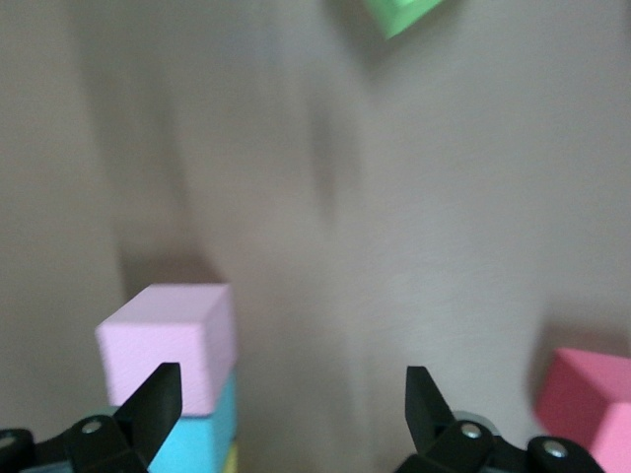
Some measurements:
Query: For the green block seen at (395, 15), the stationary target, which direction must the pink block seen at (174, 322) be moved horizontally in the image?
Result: Right
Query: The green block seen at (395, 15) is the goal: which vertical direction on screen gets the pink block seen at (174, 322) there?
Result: Up
